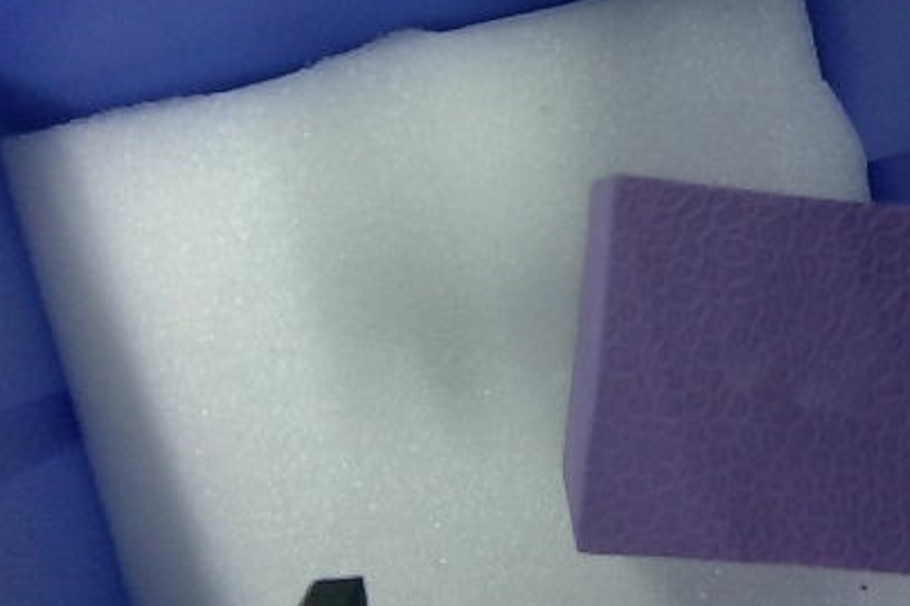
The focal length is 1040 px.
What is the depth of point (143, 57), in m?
0.21
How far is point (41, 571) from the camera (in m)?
0.19
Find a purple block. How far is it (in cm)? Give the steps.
Position in the image: (773, 379)
Opposite edges: (752, 563), (789, 197)
Apparent span = sqrt((789 - 752)^2 + (563 - 197)^2) = 368 px
True span: about 5.8 cm
Depth = focal length * true span / apparent span = 1040 * 5.8 / 368 = 16.4 cm
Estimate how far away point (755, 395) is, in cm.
16.4
